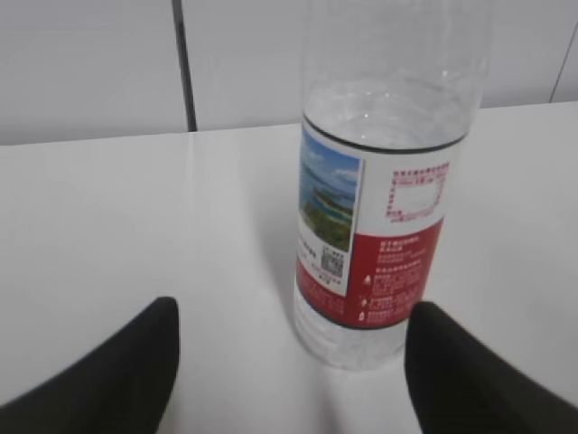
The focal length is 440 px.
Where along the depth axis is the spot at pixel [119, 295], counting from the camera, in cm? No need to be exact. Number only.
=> 24
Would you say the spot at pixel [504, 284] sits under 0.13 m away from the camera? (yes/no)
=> No
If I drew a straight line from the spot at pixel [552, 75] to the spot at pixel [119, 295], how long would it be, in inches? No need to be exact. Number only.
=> 19
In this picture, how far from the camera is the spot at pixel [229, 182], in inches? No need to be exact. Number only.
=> 13
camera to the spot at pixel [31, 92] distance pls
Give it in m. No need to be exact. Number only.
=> 0.35
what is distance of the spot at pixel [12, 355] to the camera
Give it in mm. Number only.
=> 202
